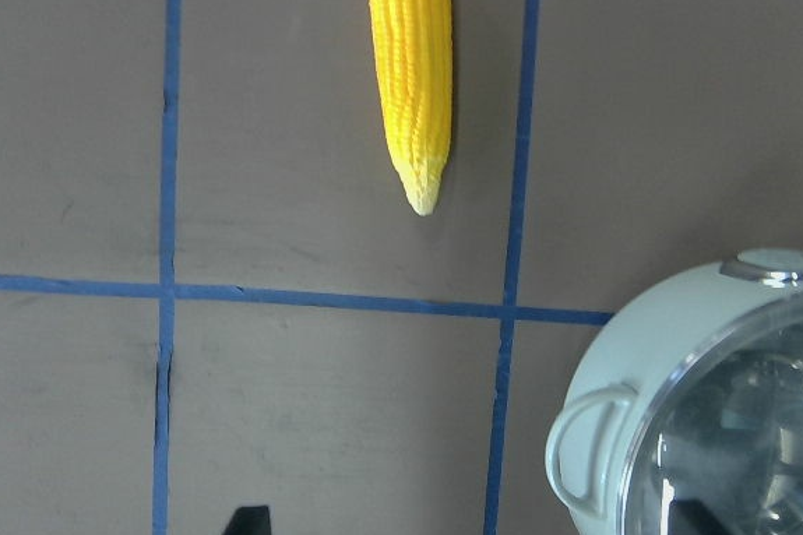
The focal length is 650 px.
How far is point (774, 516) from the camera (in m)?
0.42
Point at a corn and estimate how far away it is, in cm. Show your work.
Location: (411, 11)
Edges: (377, 82), (451, 79)
Apparent span = √((451 − 377)² + (82 − 79)²) = 74 px
Actual span ≈ 4.7 cm
Depth = focal length × actual span ÷ apparent span = 650 × 4.7 ÷ 74 = 41.3 cm
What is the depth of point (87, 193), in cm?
44.1
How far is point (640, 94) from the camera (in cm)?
44.5
